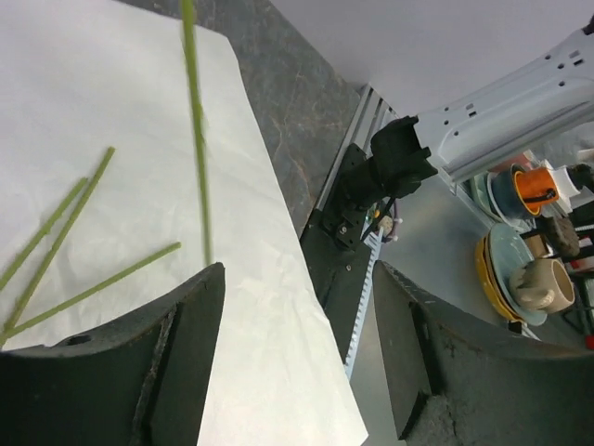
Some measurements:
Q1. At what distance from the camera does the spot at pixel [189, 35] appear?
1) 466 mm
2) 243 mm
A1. 1

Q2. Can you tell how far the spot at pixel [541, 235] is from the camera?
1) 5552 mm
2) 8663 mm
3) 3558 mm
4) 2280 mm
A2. 4

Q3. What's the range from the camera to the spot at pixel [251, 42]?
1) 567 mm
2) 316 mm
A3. 1

